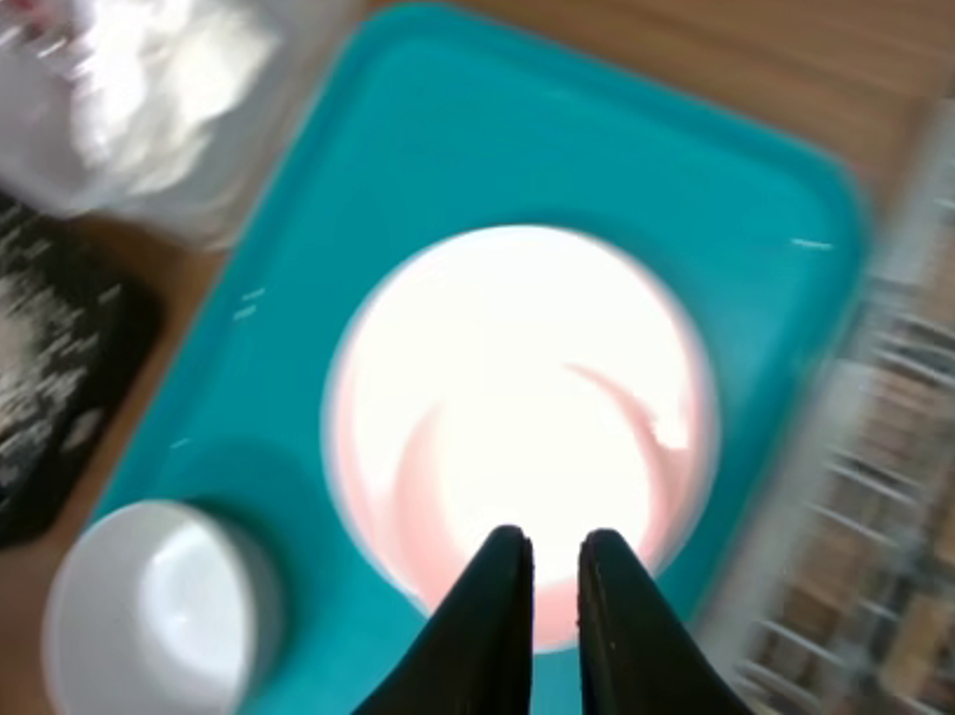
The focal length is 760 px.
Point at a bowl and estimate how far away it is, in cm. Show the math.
Pixel: (160, 631)
Edge pixels: (48, 608), (278, 608)
Size in the image = 278 − 48 = 230 px
Real size ≈ 12.0 cm
Depth = focal length × real size / size in the image = 760 × 12.0 / 230 = 39.7 cm
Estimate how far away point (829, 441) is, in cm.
24.6
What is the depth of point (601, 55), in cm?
40.4
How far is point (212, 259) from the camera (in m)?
0.451
